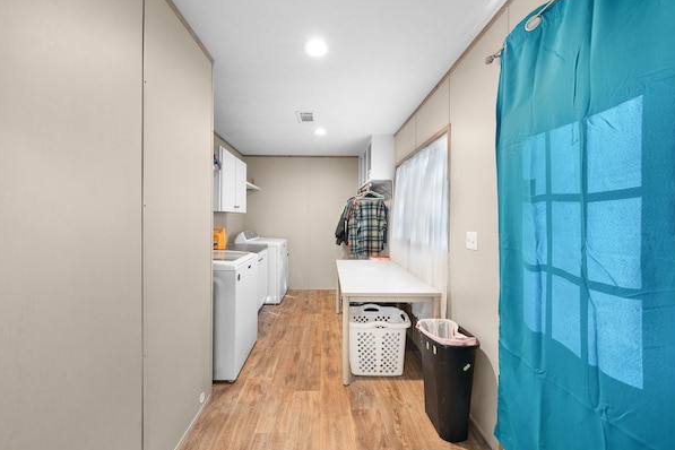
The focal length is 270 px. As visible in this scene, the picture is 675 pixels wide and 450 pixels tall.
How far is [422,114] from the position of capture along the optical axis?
8.48 feet

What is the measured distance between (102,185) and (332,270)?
4.16 metres

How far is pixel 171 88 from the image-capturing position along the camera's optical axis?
1362mm

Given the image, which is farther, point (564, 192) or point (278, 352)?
point (278, 352)

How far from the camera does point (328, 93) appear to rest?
2345 mm

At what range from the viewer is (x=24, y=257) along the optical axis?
27.1 inches

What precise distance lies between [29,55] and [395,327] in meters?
2.42

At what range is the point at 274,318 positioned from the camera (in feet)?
11.7

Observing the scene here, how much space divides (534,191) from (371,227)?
8.95 ft

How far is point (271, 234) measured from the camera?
4.89 meters

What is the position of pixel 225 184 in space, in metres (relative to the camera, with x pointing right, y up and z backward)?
(-1.30, 0.47, -3.01)

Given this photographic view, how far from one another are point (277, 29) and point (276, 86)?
699 mm

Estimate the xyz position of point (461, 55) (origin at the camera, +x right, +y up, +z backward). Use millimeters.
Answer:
(844, 1158, -1827)

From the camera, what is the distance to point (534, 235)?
114 cm

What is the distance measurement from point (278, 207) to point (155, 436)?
3.85 meters

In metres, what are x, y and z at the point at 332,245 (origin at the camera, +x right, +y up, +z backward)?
(-0.10, -0.38, -4.92)

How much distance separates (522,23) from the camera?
115 centimetres

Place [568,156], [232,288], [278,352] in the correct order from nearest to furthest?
[568,156], [232,288], [278,352]

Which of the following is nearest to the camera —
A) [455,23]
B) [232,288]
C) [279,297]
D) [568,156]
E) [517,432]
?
[568,156]

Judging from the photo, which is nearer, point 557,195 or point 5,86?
point 5,86

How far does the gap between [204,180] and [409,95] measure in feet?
6.27

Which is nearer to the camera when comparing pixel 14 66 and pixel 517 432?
pixel 14 66

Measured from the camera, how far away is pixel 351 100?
2.49 meters
